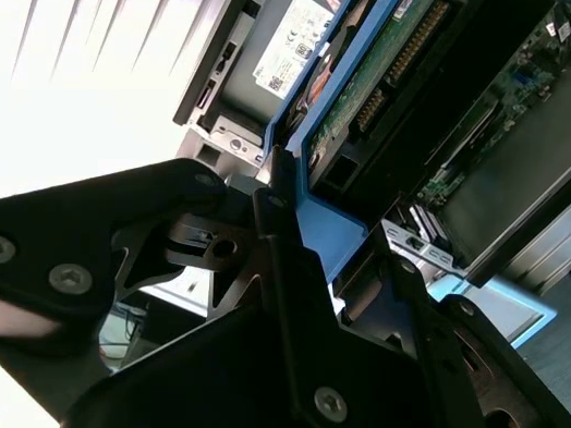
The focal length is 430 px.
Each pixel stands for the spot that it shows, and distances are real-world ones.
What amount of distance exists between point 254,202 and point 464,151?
492mm

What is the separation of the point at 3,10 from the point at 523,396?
589mm

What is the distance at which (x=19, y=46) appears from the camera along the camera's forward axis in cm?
49.5

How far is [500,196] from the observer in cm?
48.1

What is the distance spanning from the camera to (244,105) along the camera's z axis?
374 millimetres

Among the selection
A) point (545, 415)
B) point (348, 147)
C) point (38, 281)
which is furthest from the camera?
point (348, 147)

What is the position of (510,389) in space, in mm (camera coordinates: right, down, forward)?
(52, 41, 98)

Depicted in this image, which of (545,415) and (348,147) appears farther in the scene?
(348,147)

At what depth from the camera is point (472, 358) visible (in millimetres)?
108

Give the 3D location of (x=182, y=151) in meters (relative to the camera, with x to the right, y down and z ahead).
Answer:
(-0.132, -0.079, 0.555)

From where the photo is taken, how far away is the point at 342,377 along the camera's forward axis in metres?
0.071

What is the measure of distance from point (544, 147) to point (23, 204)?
0.503m

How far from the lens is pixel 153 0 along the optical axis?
0.472 m

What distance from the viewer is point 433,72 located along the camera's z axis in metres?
0.112

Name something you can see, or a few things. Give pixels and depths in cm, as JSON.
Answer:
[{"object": "disk", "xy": [377, 82], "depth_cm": 12.0}]

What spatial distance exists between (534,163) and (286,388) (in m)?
0.476

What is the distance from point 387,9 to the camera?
0.135 metres

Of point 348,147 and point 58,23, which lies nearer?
point 348,147
